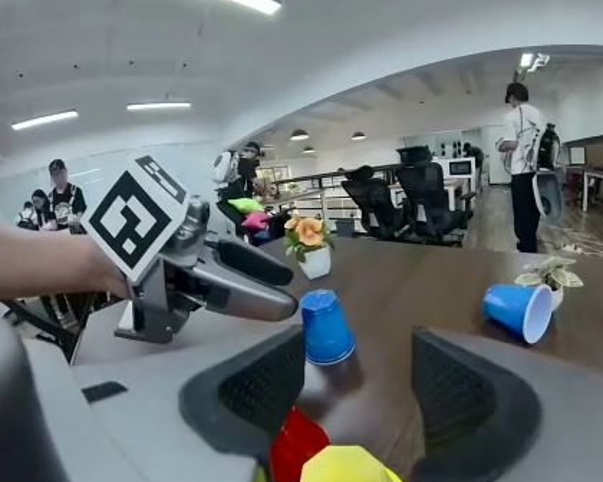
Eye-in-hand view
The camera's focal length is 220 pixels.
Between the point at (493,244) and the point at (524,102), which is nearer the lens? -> point at (524,102)
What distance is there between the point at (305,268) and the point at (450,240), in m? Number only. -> 2.024
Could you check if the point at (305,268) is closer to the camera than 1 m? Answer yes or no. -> yes
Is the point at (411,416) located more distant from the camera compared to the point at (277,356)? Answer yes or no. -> yes
